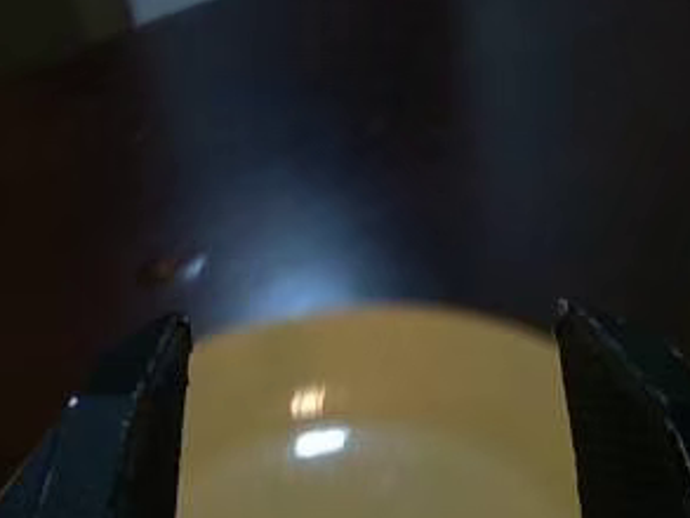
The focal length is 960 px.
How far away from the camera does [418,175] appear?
0.417 m

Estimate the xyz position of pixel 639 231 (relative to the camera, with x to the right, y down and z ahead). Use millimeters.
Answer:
(110, -11, 366)

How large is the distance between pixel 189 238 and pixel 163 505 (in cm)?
31.3

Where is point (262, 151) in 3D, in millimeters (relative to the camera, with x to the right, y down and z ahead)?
(-39, -51, 451)

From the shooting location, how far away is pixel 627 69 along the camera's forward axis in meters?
0.460

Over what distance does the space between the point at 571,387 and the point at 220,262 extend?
0.944ft

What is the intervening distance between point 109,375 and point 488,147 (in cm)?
35.2

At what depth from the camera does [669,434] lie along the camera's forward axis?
0.083 metres

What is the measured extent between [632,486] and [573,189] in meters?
0.313

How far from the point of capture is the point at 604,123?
42.7cm

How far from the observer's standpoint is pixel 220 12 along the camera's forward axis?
1.972ft

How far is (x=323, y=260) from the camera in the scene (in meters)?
0.380

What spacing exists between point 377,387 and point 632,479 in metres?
0.208

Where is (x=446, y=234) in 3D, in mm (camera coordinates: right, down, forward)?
(39, -10, 383)

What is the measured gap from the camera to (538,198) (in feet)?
1.287

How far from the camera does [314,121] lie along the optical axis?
0.467 metres

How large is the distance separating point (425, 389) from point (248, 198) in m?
0.159

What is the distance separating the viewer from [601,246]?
0.363m
